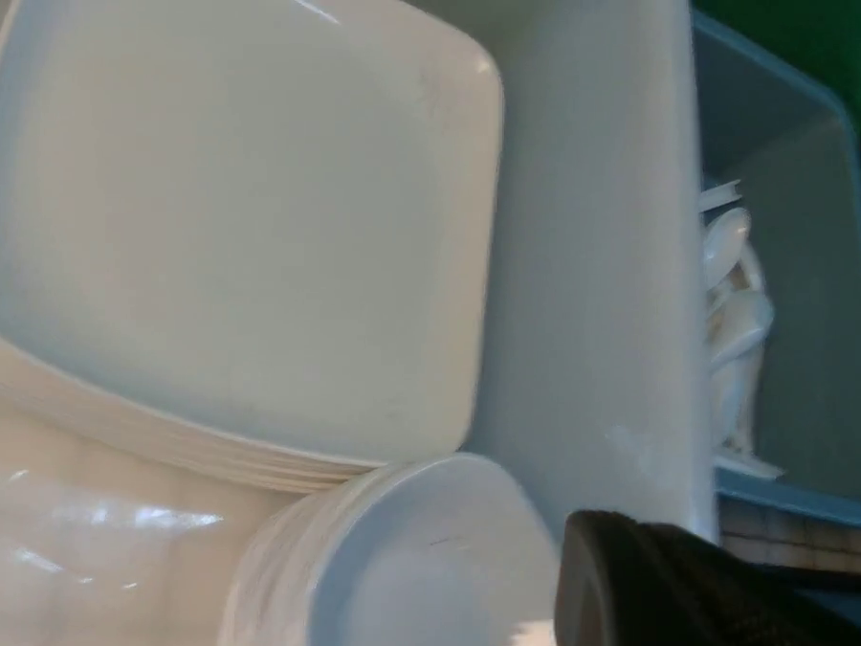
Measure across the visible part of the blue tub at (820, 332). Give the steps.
Physical size ≈ 28.9 cm
Edge pixels: (789, 66), (814, 517)
Size in pixels = sqrt((814 - 789)^2 + (517 - 66)^2) = 452 px
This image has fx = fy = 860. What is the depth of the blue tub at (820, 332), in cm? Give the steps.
Depth = focal length * physical size / size in pixels = 860 * 28.9 / 452 = 55.0 cm
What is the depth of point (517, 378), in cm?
41.8
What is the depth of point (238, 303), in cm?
39.0
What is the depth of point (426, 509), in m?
0.341
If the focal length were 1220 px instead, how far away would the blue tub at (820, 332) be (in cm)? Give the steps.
Depth = focal length * physical size / size in pixels = 1220 * 28.9 / 452 = 78.0 cm
